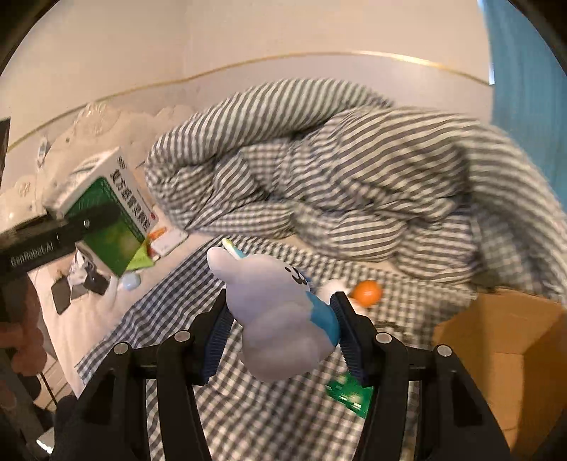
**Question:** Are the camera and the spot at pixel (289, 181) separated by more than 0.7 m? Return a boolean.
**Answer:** false

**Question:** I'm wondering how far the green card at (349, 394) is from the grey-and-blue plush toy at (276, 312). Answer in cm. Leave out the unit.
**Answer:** 24.4

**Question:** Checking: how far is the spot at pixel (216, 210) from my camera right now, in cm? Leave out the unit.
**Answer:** 54.9

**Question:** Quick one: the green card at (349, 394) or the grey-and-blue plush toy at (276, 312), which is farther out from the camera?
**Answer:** green card

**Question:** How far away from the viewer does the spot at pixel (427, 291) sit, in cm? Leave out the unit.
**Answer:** 35.8

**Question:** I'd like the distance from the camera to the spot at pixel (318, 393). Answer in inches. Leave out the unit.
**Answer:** 9.9

